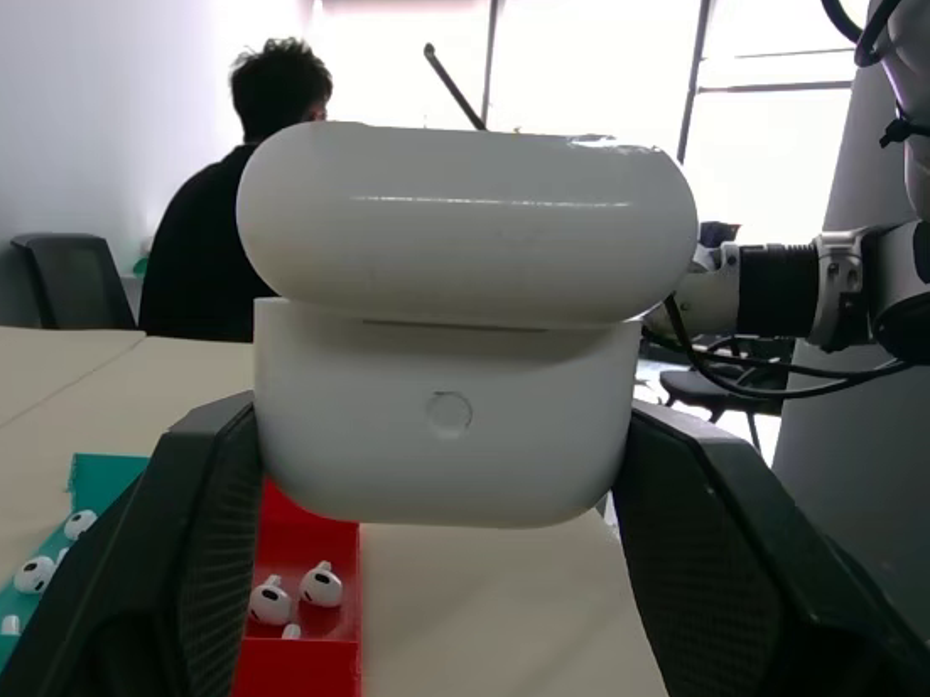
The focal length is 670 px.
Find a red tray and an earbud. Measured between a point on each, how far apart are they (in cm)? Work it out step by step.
Red tray: at (297, 684), depth ≈ 19.9 cm
Earbud: at (319, 586), depth ≈ 27.0 cm
Offset in the image plane ≈ 0.7 cm
Depth offset = 27.0 − 19.9 = 7.1 cm
Straight-line distance = √(offset in the image plane² + depth offset²) = √(0.7² + 7.1²) = 7.1 cm
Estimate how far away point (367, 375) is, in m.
0.086
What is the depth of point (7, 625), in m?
0.251
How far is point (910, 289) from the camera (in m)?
0.312
